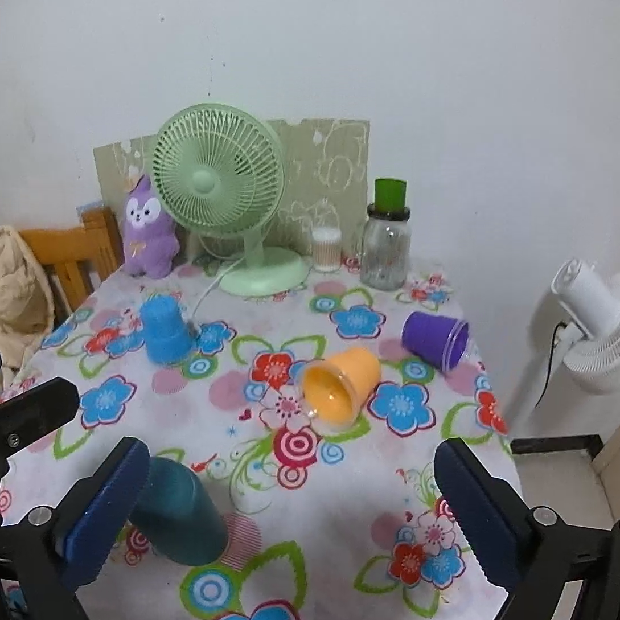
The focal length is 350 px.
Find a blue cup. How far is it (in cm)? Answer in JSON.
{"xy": [168, 339], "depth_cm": 43.9}
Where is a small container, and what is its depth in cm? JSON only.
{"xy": [386, 233], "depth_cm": 53.6}
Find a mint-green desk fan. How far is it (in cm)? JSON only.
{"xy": [216, 159], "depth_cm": 42.8}
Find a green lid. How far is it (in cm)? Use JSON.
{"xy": [390, 189], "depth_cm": 50.0}
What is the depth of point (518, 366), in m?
0.814
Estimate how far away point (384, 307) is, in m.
0.552
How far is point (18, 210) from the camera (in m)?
0.722
